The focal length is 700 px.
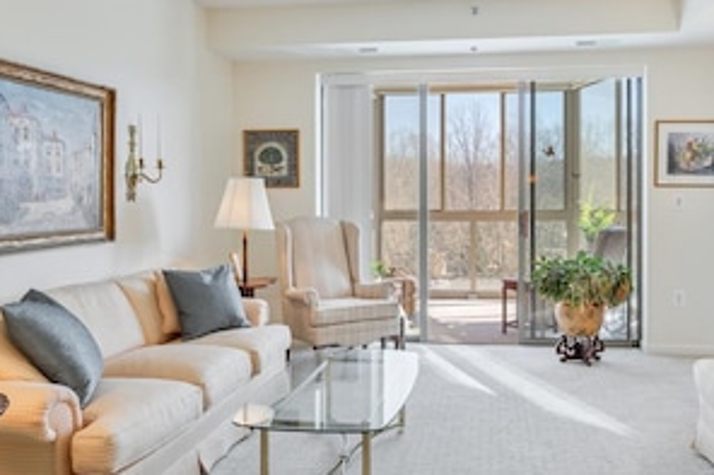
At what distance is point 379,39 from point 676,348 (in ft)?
11.0

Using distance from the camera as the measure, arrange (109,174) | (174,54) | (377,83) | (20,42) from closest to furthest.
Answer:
(20,42)
(109,174)
(174,54)
(377,83)

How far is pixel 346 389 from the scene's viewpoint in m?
3.39

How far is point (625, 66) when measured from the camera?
5.47 m

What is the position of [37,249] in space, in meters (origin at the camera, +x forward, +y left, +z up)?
(3.59, 1.54, -0.04)

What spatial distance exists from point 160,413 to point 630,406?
2.77m

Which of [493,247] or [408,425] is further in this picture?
[493,247]

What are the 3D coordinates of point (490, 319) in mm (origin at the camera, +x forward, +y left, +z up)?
(6714, -1301, -764)

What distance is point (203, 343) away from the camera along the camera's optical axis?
12.6 feet

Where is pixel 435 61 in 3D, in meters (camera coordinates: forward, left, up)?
(5.73, -0.67, 1.48)

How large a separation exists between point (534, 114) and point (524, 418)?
2.76m

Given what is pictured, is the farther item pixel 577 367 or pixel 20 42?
pixel 577 367

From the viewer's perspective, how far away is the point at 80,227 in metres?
3.94

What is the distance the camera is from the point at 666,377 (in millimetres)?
4795

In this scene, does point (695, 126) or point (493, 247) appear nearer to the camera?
point (695, 126)

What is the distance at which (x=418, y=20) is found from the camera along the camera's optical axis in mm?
5114

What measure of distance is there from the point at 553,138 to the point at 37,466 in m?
4.54

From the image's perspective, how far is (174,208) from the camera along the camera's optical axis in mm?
5080

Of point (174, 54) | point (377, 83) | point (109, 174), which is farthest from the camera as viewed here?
point (377, 83)

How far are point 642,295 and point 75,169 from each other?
4.23 metres

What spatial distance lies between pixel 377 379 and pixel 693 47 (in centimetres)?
377

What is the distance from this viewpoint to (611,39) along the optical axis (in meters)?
5.01

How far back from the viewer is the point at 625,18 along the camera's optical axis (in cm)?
481
